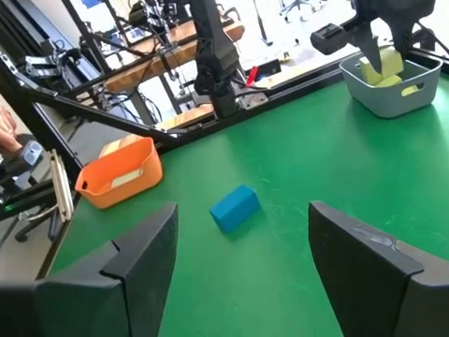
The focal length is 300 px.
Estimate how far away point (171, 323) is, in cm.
31.9
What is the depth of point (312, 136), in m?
0.50
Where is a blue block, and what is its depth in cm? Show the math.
Location: (236, 207)
Edge pixels: (216, 223), (255, 193)
Span in the image = sqrt((255 - 216)^2 + (223 - 193)^2) = 49 px
True span: about 6.3 cm
Depth = focal length * true span / span in the image = 300 * 6.3 / 49 = 38.6 cm
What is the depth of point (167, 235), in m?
0.09
